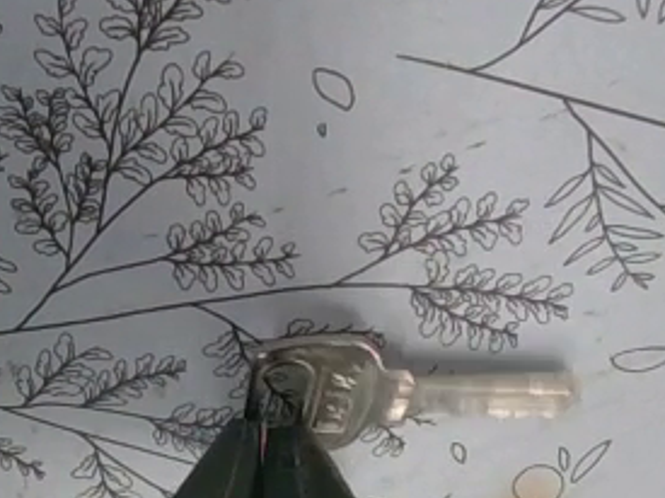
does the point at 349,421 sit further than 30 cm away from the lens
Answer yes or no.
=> No.
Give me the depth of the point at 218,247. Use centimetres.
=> 13.5 cm.
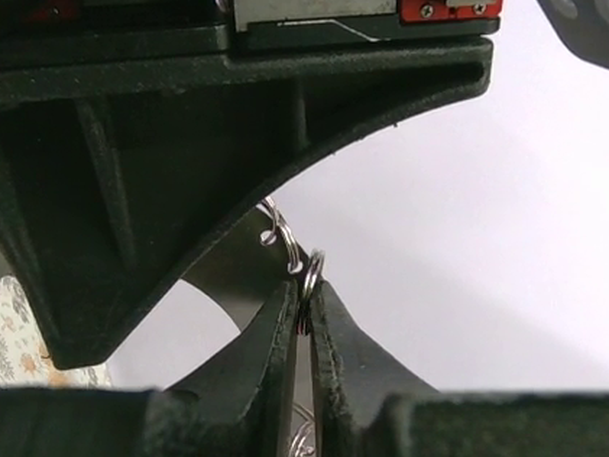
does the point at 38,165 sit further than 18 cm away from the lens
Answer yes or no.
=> No.
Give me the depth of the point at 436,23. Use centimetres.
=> 9.9 cm.
